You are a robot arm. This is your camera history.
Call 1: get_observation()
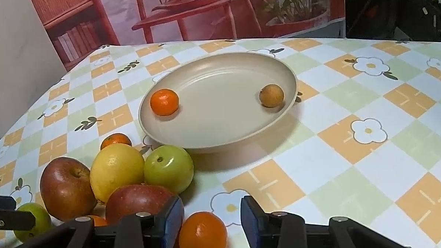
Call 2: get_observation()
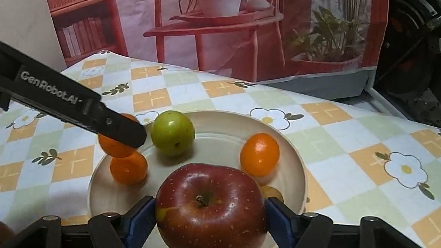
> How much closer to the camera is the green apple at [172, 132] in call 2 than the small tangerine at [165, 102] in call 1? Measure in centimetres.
6.9
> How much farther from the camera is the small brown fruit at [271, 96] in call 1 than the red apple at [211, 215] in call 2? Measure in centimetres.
18.9
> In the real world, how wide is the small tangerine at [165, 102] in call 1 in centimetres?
3.8
